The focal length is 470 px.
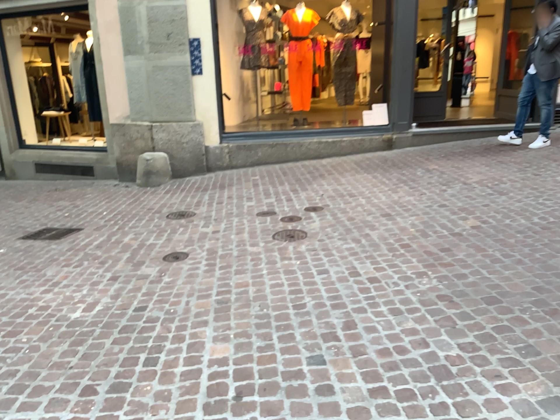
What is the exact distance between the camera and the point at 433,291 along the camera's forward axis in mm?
2701

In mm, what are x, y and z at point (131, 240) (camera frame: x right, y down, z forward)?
(-1254, 265, 4074)

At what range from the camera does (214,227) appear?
423 centimetres

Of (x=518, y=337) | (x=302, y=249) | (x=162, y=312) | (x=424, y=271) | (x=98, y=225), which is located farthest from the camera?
(x=98, y=225)

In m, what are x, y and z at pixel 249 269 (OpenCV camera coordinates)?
(-0.18, 0.41, 3.25)

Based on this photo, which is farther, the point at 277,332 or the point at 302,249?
the point at 302,249

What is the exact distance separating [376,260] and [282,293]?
2.48 ft

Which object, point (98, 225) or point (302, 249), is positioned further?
point (98, 225)

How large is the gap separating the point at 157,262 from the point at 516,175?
3772 mm

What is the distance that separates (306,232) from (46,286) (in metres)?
1.99

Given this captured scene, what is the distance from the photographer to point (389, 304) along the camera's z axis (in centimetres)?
261

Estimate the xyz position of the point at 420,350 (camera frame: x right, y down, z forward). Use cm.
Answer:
(67, 65, 217)

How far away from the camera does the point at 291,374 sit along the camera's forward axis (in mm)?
2078

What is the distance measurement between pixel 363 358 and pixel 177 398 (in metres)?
0.84

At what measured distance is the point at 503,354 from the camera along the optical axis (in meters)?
2.08

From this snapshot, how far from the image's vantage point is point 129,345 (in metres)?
2.40

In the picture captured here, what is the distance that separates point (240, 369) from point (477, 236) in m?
2.16

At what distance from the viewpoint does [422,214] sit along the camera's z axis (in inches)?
158

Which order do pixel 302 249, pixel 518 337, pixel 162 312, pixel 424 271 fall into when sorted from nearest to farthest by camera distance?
pixel 518 337, pixel 162 312, pixel 424 271, pixel 302 249

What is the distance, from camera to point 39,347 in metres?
2.44

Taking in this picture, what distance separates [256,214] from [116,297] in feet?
5.90

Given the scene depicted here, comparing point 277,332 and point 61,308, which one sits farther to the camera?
point 61,308

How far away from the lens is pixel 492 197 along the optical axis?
14.1 feet
